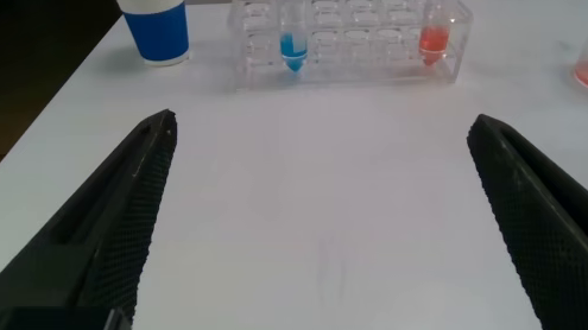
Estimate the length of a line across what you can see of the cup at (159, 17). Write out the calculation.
Actual size ~ 6.5 cm
Endpoints: (126, 20), (185, 16)
Apparent size = sqrt((185 - 126)**2 + (20 - 16)**2) = 59 px
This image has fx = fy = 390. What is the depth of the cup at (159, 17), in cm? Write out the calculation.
Distance = focal length * actual size / apparent size = 390 * 6.5 / 59 = 43.0 cm
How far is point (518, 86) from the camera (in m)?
0.41
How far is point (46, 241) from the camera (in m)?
0.07
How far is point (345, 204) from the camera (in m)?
0.29
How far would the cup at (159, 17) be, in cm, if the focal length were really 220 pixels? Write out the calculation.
Distance = focal length * actual size / apparent size = 220 * 6.5 / 59 = 24.2 cm
